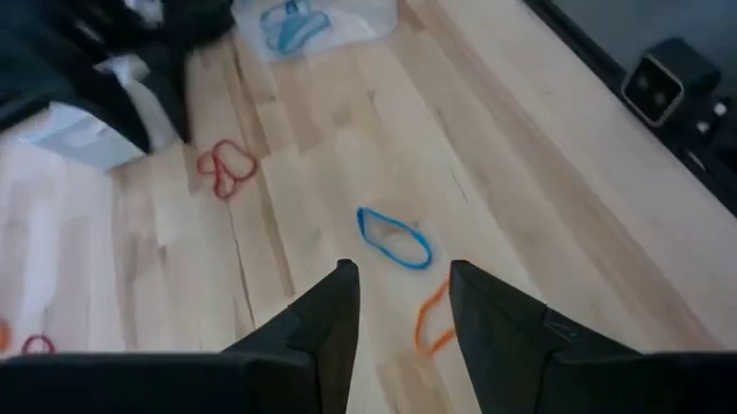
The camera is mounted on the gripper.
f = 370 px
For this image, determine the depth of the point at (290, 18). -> roughly 0.460 m
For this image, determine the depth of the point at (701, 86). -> roughly 0.252 m
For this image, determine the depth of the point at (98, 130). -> roughly 0.395 m
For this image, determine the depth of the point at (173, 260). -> roughly 0.373 m
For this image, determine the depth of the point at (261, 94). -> roughly 0.433 m
